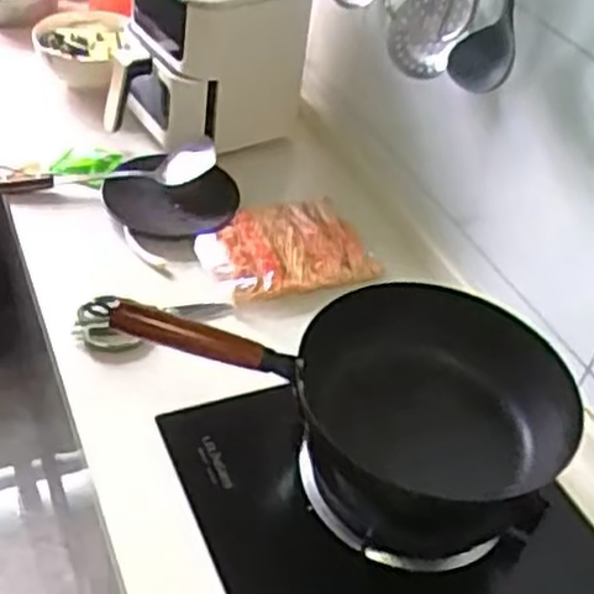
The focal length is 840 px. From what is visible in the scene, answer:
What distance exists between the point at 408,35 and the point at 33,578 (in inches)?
51.95

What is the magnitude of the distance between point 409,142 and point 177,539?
649mm

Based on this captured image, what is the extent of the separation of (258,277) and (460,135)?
1.074 ft

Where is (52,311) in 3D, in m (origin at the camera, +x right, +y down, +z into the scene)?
(-0.339, 0.021, 1.143)

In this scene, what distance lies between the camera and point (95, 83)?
1500 mm

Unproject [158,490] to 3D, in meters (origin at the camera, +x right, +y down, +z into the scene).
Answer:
(-0.158, 0.221, 0.957)

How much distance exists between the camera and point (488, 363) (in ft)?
3.15

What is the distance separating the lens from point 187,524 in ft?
3.00

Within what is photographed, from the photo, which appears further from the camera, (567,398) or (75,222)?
(75,222)

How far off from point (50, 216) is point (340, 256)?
46.3cm

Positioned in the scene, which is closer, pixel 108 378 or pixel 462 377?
pixel 462 377

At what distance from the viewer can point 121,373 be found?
1063mm

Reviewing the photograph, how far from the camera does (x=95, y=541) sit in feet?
5.92

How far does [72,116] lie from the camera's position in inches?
63.55

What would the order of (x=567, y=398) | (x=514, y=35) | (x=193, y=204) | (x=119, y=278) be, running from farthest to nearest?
(x=193, y=204), (x=119, y=278), (x=514, y=35), (x=567, y=398)

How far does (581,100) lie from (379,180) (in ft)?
1.40

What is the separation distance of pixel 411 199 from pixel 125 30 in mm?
567

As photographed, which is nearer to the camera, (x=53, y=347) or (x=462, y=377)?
(x=462, y=377)

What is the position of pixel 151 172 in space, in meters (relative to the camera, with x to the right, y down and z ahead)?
(-0.234, -0.201, 1.335)

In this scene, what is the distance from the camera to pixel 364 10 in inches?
50.80

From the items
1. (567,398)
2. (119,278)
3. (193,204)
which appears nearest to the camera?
(567,398)

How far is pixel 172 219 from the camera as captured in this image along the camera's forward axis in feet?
4.32

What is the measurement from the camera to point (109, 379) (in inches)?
41.76
